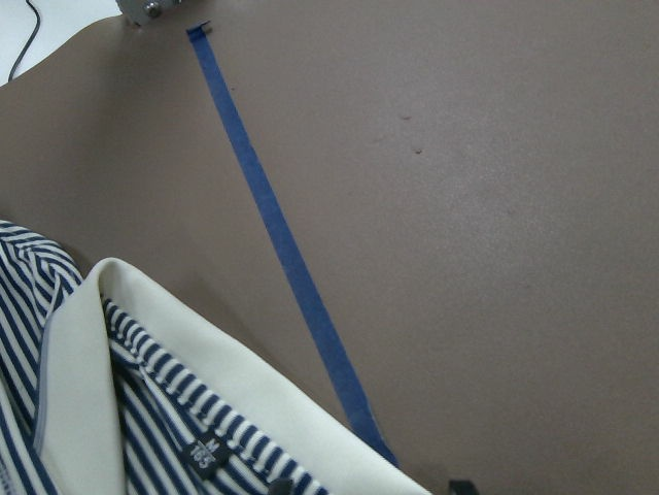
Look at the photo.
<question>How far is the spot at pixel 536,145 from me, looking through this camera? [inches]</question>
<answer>8.1 inches.</answer>
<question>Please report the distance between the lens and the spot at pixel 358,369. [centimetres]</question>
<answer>18.4 centimetres.</answer>
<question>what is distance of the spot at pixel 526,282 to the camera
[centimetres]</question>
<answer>18.3 centimetres.</answer>
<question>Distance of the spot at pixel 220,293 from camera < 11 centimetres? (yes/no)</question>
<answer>No.</answer>
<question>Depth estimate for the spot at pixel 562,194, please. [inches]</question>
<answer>7.6 inches.</answer>
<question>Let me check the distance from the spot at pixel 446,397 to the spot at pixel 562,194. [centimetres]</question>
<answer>9.5 centimetres.</answer>
